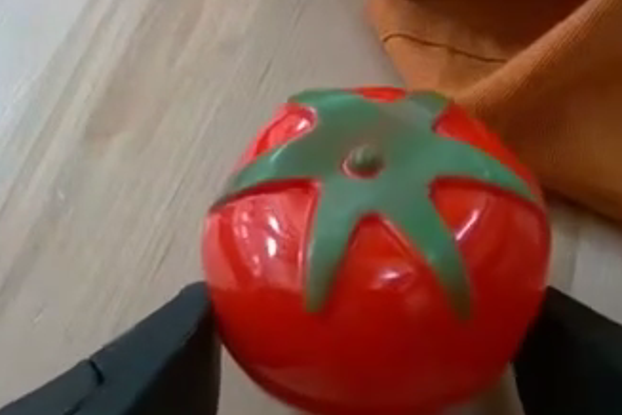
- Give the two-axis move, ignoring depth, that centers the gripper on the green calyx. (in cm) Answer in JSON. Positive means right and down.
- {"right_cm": -0.3, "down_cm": -3.3}
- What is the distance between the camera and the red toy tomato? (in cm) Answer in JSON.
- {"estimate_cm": 7.8}
